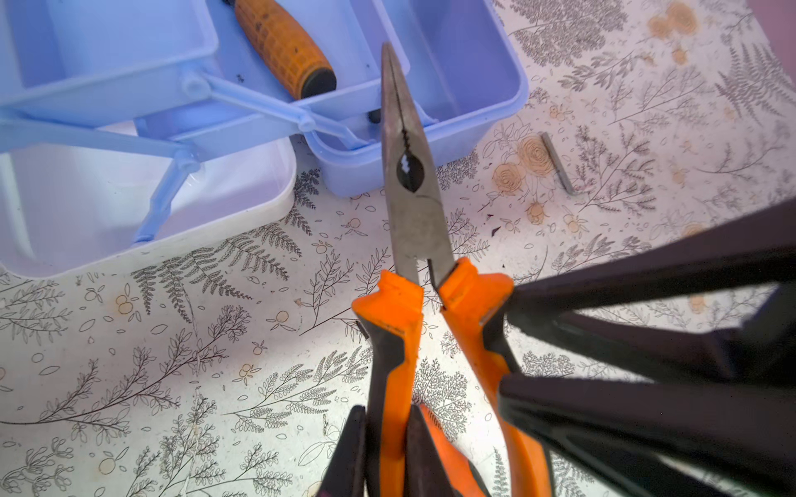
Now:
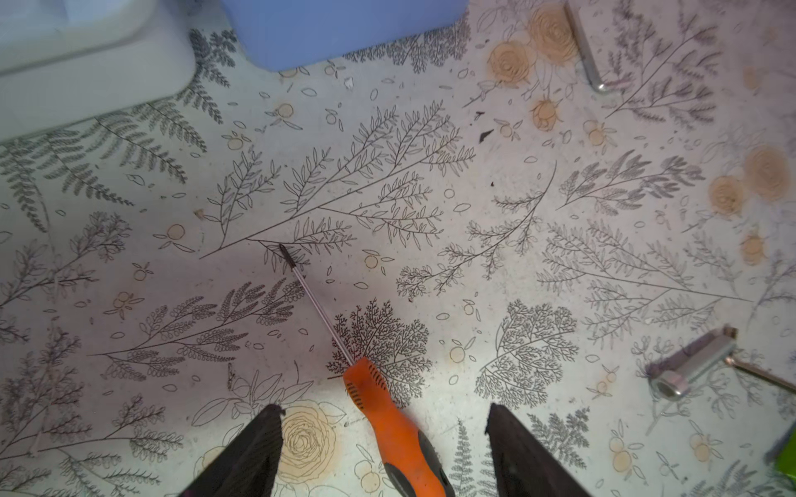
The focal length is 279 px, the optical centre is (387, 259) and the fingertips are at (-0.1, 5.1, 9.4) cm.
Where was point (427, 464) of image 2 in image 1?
[477, 485]
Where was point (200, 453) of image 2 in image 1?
[305, 488]
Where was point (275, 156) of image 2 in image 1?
[349, 256]
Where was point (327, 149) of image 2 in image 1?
[385, 248]
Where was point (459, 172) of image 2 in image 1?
[479, 259]
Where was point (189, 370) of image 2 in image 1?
[295, 421]
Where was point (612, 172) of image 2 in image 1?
[588, 250]
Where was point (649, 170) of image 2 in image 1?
[614, 247]
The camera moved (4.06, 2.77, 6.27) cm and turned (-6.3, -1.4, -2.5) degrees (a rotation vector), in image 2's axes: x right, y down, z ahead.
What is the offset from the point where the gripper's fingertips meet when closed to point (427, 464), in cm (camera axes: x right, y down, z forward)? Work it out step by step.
Same point in image 1: (477, 485)
Lens distortion: small
With the camera's turn undone = (477, 485) rotated by (6.3, 1.4, 2.5) degrees = (469, 443)
Disparity in x = 469 - 427 = 42 px
Pixels from centre = 469 - 387 = 82 px
Depth = (focal length · move right - pixels from centre · move ahead) / disparity = (279 · 4.06 - 82 · 6.27) / 42 = (1132.74 - 514.14) / 42 = 618.6 / 42 = 14.7 cm
Right of the camera ≈ 2.1 cm
Down from the camera ≈ 10.1 cm
From the fingertips = (right, down, depth) - fingertips = (2.1, 10.1, 14.7) - (-0.1, 5.1, 9.4) = (2.2, 5.0, 5.3) cm
Between the fingers? no
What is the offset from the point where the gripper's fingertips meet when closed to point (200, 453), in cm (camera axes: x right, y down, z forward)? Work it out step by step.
Same point in image 1: (305, 488)
Lens distortion: small
With the camera's turn undone = (305, 488) rotated by (6.3, 1.4, 2.5) degrees = (310, 436)
Disparity in x = 310 - 200 = 110 px
Pixels from centre = 310 - 387 = -77 px
Depth = (focal length · move right - pixels from centre · move ahead) / disparity = (279 · 4.06 - (-77) · 6.27) / 110 = (1132.74 - (-482.79)) / 110 = 1615.53 / 110 = 14.7 cm
Right of the camera ≈ -9.9 cm
Down from the camera ≈ 9.6 cm
From the fingertips = (right, down, depth) - fingertips = (-9.9, 9.6, 14.7) - (-0.1, 5.1, 9.4) = (-9.8, 4.5, 5.3) cm
Between the fingers? no
